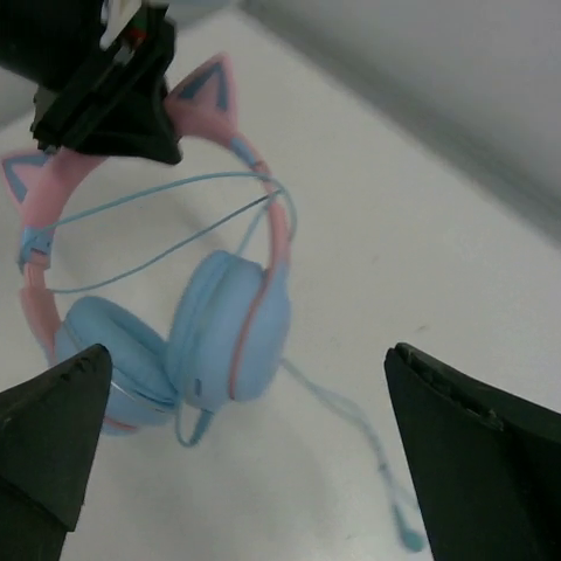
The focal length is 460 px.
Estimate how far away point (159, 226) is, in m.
0.535
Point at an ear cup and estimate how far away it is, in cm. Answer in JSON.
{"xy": [144, 396], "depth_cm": 24.6}
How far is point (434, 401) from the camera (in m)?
0.110
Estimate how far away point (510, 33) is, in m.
0.465
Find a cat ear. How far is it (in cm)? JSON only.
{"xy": [200, 104], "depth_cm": 29.4}
